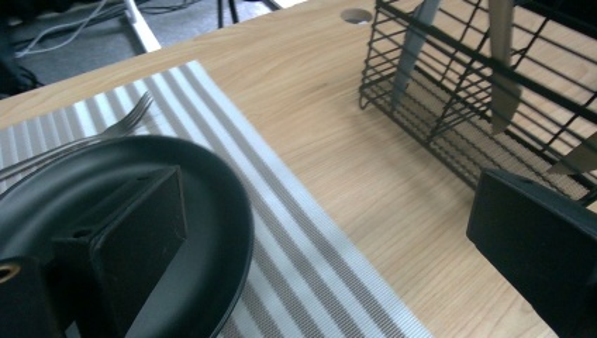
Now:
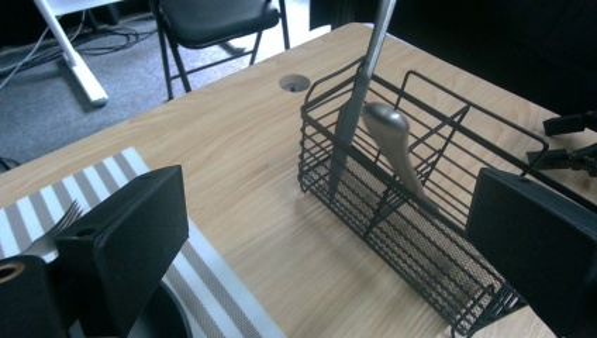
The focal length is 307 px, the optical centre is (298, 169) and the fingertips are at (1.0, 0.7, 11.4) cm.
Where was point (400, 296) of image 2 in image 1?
[458, 208]
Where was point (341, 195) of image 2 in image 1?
[403, 106]
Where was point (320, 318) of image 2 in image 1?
[373, 217]
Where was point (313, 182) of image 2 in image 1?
[375, 96]
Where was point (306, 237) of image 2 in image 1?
[362, 147]
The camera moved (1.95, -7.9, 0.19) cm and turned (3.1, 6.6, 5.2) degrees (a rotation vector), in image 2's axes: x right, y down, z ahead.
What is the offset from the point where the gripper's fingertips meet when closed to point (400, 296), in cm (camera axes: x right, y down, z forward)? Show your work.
Same point in image 1: (458, 208)
Lens distortion: small
Corrected for the turn = (458, 208) rotated by (-3.1, -6.6, -5.2) degrees = (420, 210)
Shift in y = 210 - 296 = -86 px
Pixels from centre = 210 - 169 = 41 px
Depth = (focal length * move down - pixels from centre * move ahead) / shift = (307 * (-7.9) - 41 * 0.19) / (-86) = (-2425.3 - 7.79) / (-86) = -2433.09 / (-86) = 28.3 cm
Right of the camera: about 9.5 cm
Down from the camera: about 11.9 cm
From the fingertips = (right, down, depth) - fingertips = (9.5, 11.9, 28.3) - (1.0, 0.7, 11.4) = (8.5, 11.2, 16.9) cm
Between the fingers? no
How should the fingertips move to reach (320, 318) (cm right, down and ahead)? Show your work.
Same point in image 1: (373, 217)
Lens distortion: small
Corrected for the turn = (373, 217) rotated by (-3.1, -6.6, -5.2) degrees = (342, 228)
Shift in y = 228 - 318 = -90 px
Pixels from centre = 228 - 169 = 59 px
Depth = (focal length * move down - pixels from centre * move ahead) / shift = (307 * (-7.9) - 59 * 0.19) / (-90) = (-2425.3 - 11.21) / (-90) = -2436.51 / (-90) = 27.1 cm
Right of the camera: about 1.9 cm
Down from the camera: about 13.3 cm
From the fingertips = (right, down, depth) - fingertips = (1.9, 13.3, 27.1) - (1.0, 0.7, 11.4) = (0.9, 12.6, 15.7) cm
Between the fingers? no
